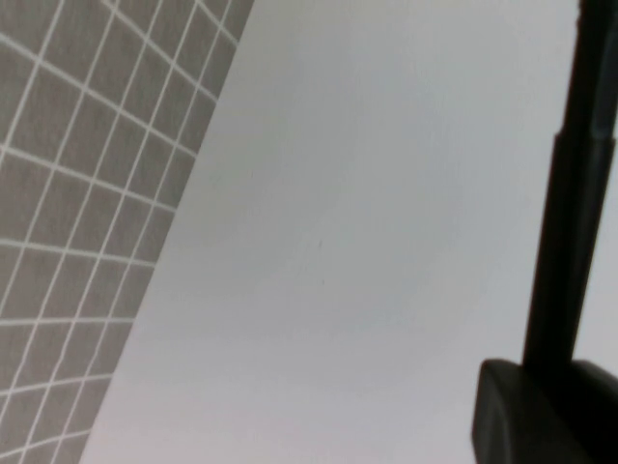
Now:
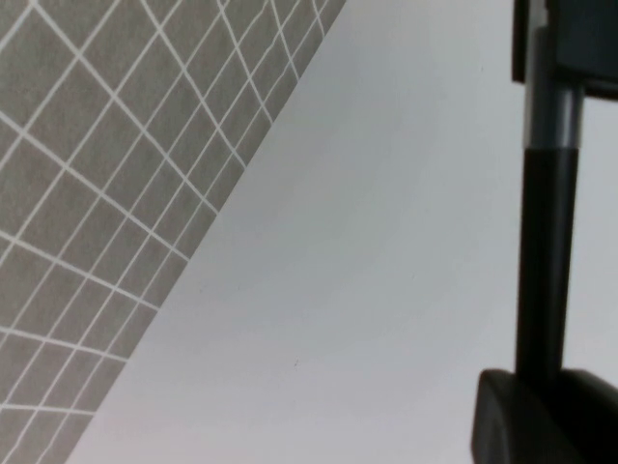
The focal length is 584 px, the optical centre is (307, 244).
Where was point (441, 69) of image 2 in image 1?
out of view
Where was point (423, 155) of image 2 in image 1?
out of view
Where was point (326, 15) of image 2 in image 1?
out of view
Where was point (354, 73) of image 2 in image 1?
out of view
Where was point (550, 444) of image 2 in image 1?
on the gripper
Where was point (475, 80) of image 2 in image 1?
out of view
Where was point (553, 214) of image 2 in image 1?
on the gripper
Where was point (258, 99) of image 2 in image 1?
out of view
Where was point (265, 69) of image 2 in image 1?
out of view
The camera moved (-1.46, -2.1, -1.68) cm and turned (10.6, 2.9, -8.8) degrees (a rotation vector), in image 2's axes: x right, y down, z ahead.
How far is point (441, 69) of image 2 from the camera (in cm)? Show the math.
Match in image 1: out of view, so can't triangulate
Estimated depth ≈ 56.9 cm
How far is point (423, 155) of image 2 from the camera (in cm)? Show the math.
Match in image 1: out of view, so can't triangulate
Estimated depth ≈ 54.3 cm
